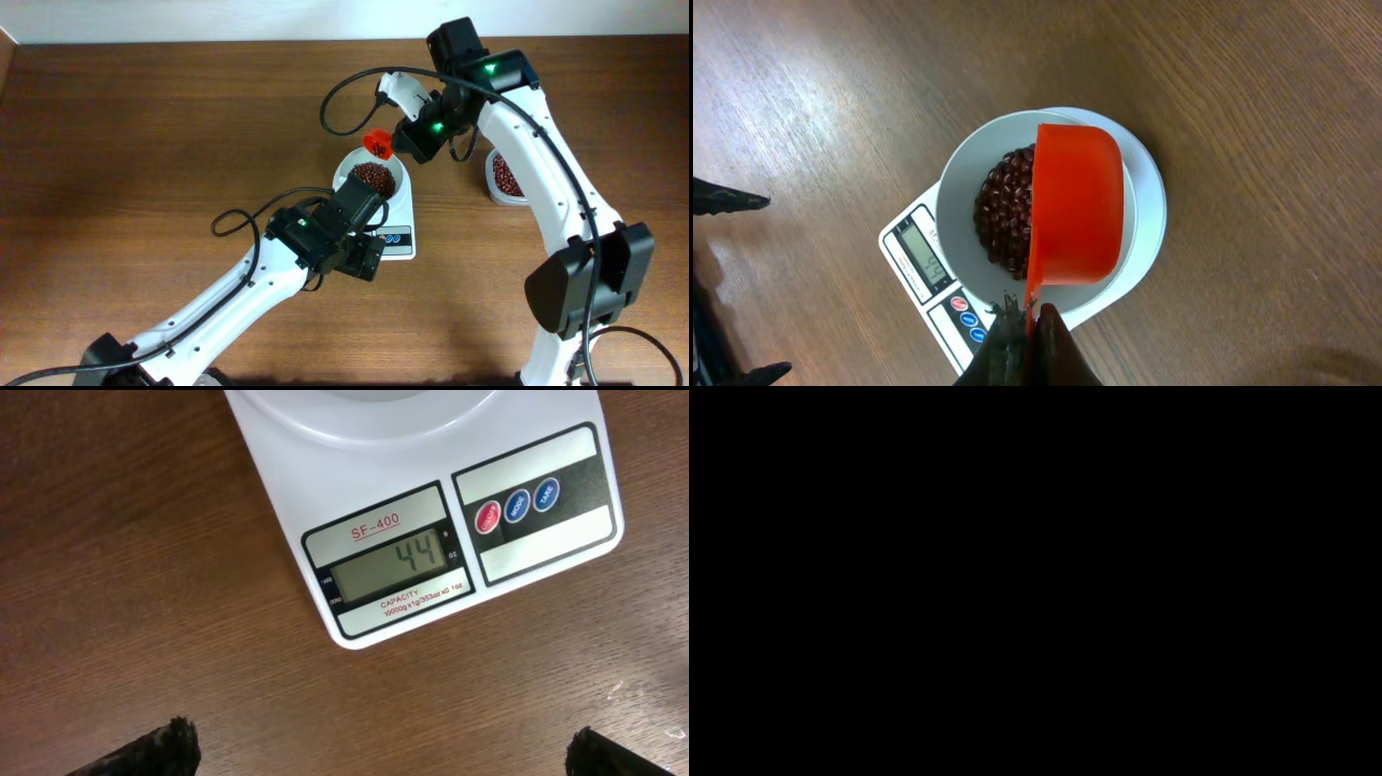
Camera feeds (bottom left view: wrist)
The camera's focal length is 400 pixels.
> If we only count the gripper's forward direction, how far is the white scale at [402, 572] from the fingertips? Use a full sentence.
Measured along the approach axis, the fingertips are short of the white scale at [402, 572] by 4.2 inches.
